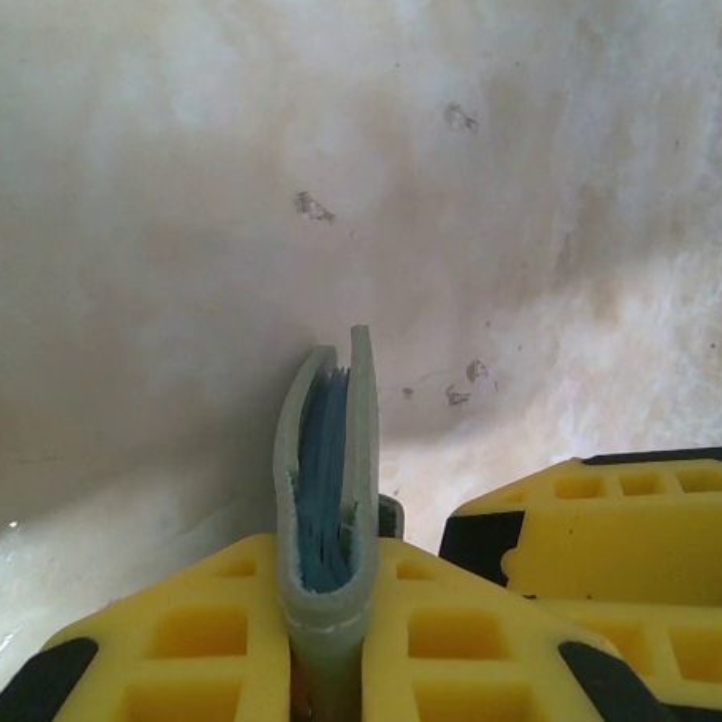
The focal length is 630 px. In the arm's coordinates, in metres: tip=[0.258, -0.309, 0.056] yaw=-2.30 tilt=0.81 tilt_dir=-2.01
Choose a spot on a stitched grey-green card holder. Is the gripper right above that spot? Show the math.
Stitched grey-green card holder: at (326, 438)
Spot straight below the gripper: (182, 487)
Error right in the picture ≈ 0.005 m
Error up in the picture ≈ 0.020 m
Picture right, in the arm's axes = (cos(yaw), sin(yaw)) = (cos(-2.30), sin(-2.30)) = (-0.666, -0.746)
Picture up, in the arm's axes = (-sin(yaw), cos(yaw)) = (0.746, -0.666)
Move = error right × picture right + error up × picture up = 0.005 × (-0.666, -0.746) + 0.020 × (0.746, -0.666) = (0.012, -0.017) m
Goal = tip + move = (0.258, -0.309) + (0.012, -0.017) = (0.270, -0.326) m
Length of the move = √(0.012² + (-0.017)²) = 0.021 m
Lined up (within 0.02 m)? 0.021 ≥ 0.02, so no
